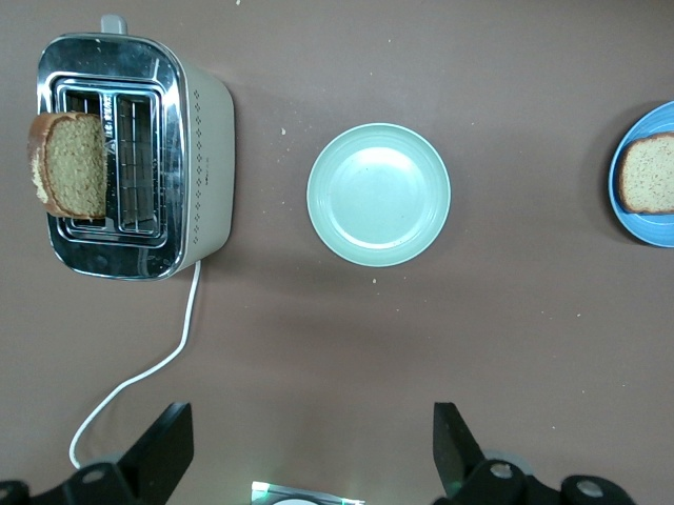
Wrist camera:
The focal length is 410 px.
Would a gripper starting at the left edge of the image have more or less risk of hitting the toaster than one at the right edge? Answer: more
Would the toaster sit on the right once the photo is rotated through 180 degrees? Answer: yes
